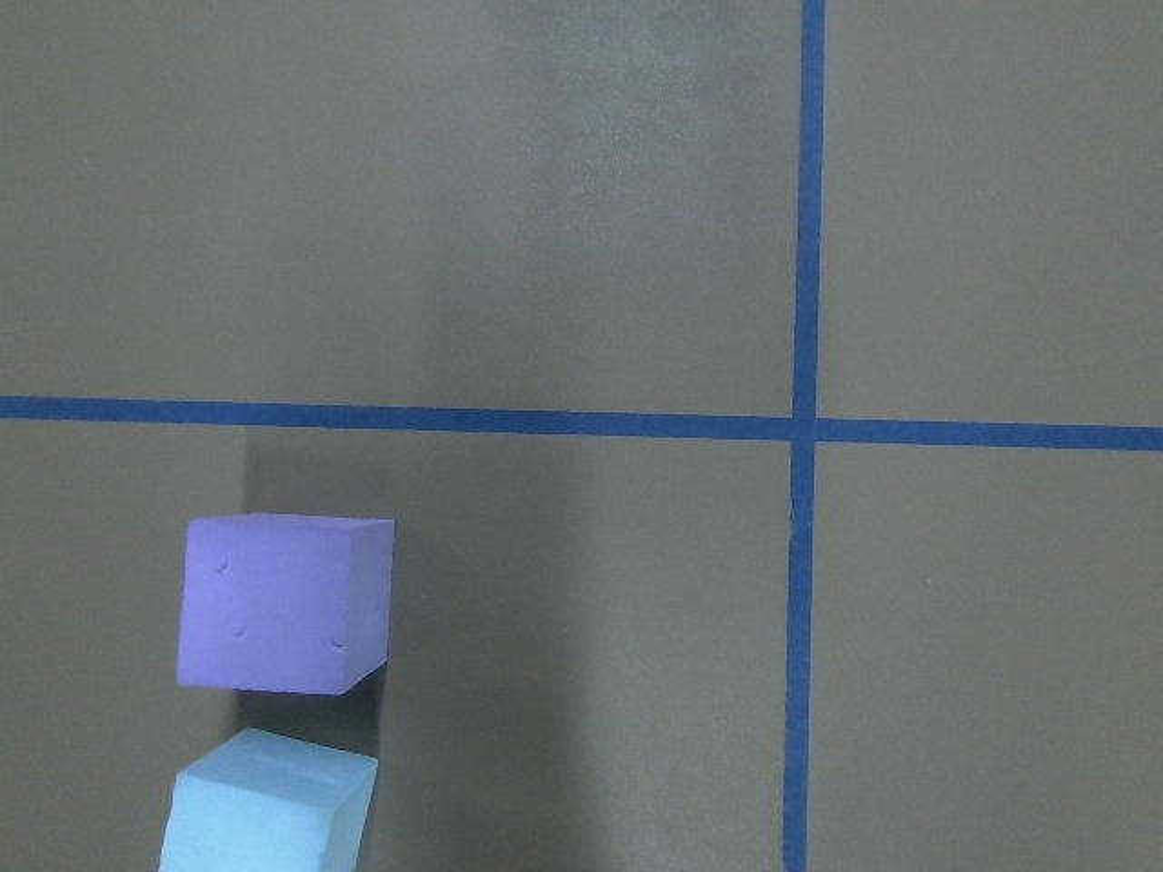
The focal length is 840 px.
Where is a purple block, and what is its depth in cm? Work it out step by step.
Pixel: (288, 591)
Endpoints: (185, 597), (388, 609)
Span in the image = √((388 - 185)² + (609 - 597)²) = 203 px
Real span ≈ 7.7 cm
Depth = focal length × real span / span in the image = 840 × 7.7 / 203 = 31.9 cm
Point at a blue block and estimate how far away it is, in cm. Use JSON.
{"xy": [277, 803], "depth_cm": 29.9}
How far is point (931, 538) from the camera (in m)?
0.351
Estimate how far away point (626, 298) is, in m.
0.363
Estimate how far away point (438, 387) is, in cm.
36.4
